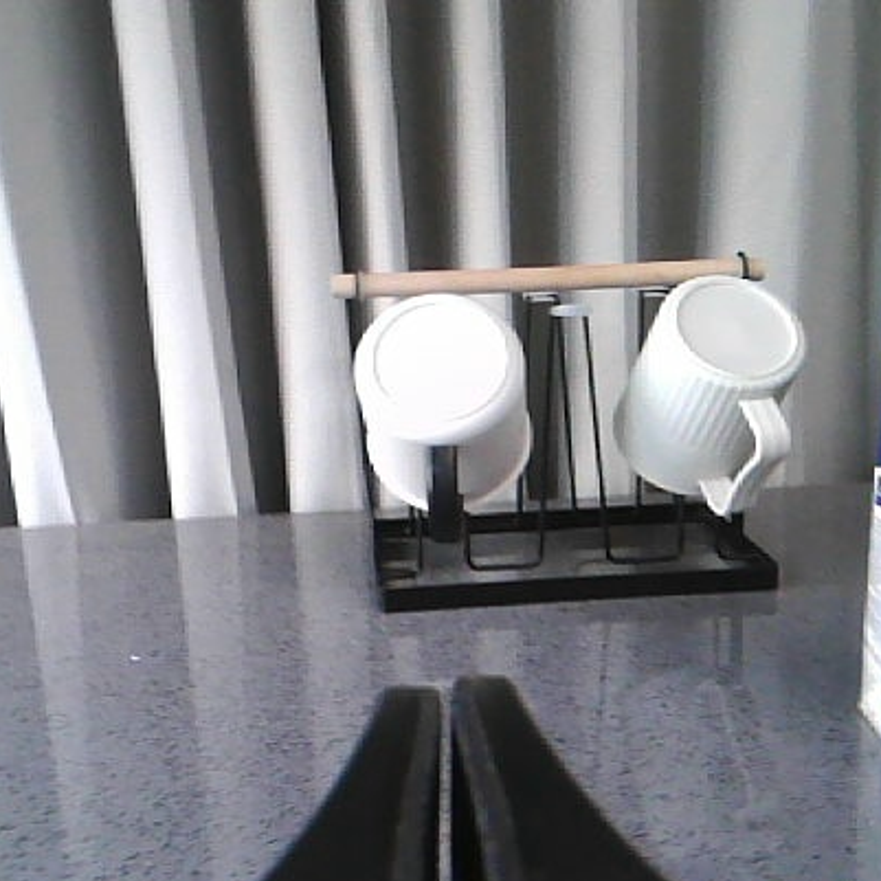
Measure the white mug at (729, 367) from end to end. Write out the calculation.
Physical size ~ 11.8 cm
Endpoints: (673, 491), (764, 291)
Size in pixels = sqrt((764 - 673)**2 + (491 - 291)**2) = 220 px
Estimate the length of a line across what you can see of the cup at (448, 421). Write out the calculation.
Physical size ~ 11.4 cm
Endpoints: (424, 295), (465, 506)
Size in pixels = sqrt((465 - 424)**2 + (506 - 295)**2) = 215 px
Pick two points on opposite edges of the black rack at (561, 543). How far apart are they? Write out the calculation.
Physical size ~ 16.7 cm
Endpoints: (557, 295), (575, 598)
Size in pixels = sqrt((575 - 557)**2 + (598 - 295)**2) = 304 px
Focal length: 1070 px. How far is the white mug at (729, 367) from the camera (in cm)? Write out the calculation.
Distance from the camera = focal length * physical size / size in pixels = 1070 * 11.8 / 220 = 57.4 cm
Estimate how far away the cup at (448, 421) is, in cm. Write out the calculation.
Distance from the camera = focal length * physical size / size in pixels = 1070 * 11.4 / 215 = 56.7 cm
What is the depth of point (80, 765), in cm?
44.8
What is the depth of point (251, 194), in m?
0.757
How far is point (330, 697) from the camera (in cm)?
49.8
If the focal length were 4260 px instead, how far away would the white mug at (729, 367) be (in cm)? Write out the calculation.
Distance from the camera = focal length * physical size / size in pixels = 4260 * 11.8 / 220 = 228.5 cm
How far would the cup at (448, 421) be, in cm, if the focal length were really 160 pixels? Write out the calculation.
Distance from the camera = focal length * physical size / size in pixels = 160 * 11.4 / 215 = 8.5 cm
